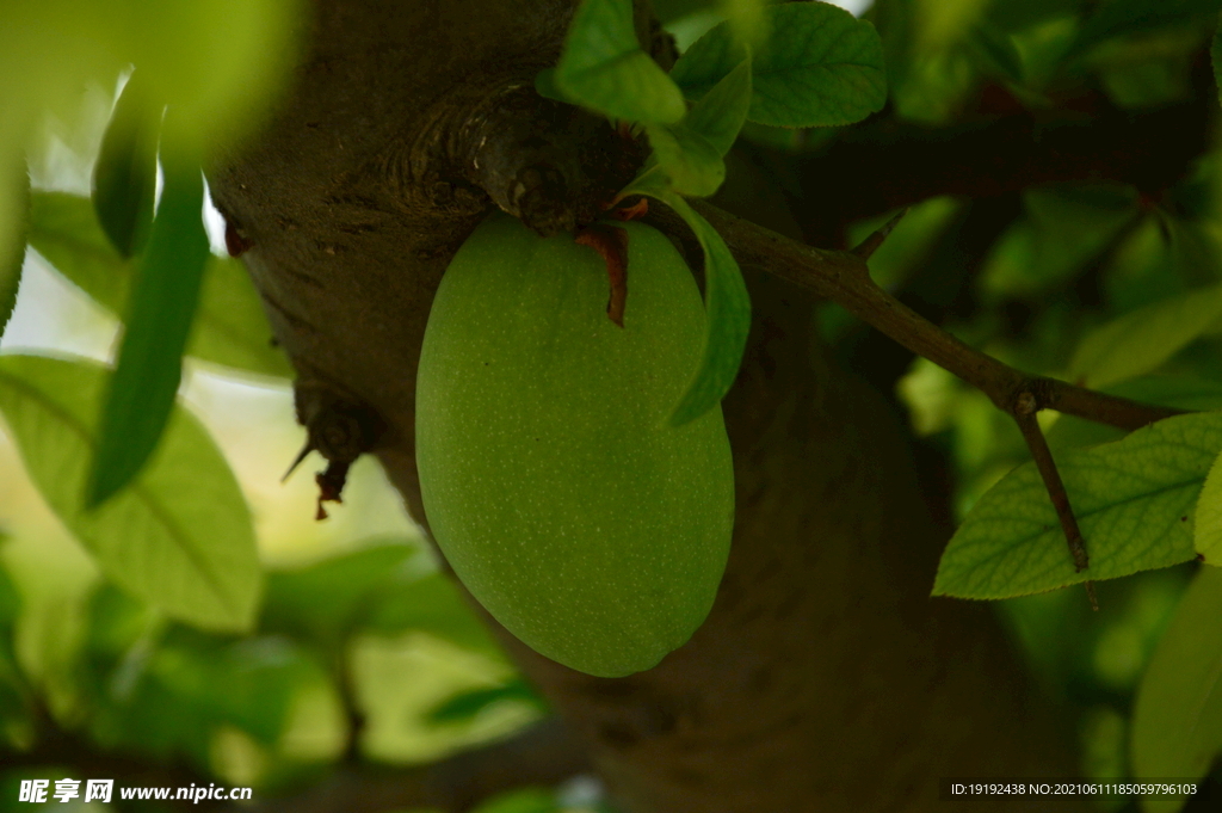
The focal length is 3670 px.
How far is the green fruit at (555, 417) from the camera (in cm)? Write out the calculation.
Opposite edges: (604, 221), (601, 676)
True span ≈ 8.9 cm
Span in the image = √((604 - 601)² + (676 - 221)²) = 455 px
Depth = focal length · true span / span in the image = 3670 · 8.9 / 455 = 71.8 cm
